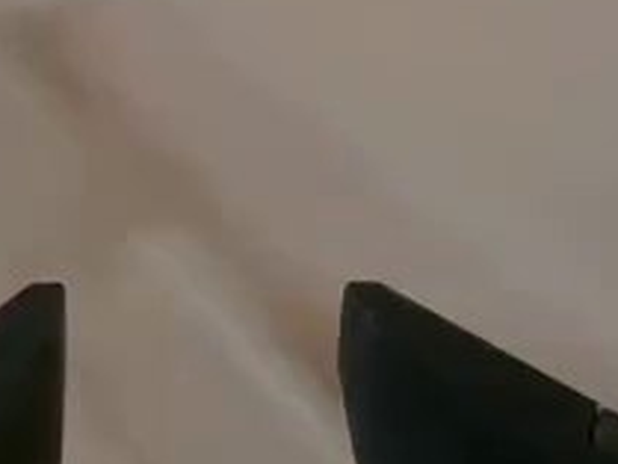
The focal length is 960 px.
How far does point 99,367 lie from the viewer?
0.625ft

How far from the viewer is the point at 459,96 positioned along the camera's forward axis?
0.169 m

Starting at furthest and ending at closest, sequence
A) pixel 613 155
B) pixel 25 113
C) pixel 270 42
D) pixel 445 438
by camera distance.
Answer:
pixel 25 113 → pixel 270 42 → pixel 613 155 → pixel 445 438

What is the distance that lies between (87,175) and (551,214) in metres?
0.092

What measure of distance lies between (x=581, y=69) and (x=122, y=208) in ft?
0.292

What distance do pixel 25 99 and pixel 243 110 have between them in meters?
0.056

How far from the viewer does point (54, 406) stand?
90 mm

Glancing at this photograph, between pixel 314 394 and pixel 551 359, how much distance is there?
0.133 feet

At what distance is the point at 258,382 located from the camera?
7.04 inches

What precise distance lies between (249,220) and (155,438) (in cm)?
4.6

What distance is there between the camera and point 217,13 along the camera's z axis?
0.191 m

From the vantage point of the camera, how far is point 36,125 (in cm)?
20.5

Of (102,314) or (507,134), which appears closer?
(507,134)

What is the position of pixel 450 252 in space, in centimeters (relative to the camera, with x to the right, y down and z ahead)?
(2.3, 0.3, 16.6)

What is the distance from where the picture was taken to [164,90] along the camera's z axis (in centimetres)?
19.3

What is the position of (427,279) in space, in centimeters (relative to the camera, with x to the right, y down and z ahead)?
(1.9, 0.8, 16.7)

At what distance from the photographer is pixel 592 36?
162mm

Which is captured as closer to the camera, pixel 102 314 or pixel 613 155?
pixel 613 155

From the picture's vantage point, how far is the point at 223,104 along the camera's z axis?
0.614 ft

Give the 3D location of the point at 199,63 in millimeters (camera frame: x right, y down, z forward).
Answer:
(-22, -34, 191)

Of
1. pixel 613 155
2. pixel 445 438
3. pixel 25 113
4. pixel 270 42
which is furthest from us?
pixel 25 113

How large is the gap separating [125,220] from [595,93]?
9.0 centimetres

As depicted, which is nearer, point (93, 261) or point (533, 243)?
point (533, 243)
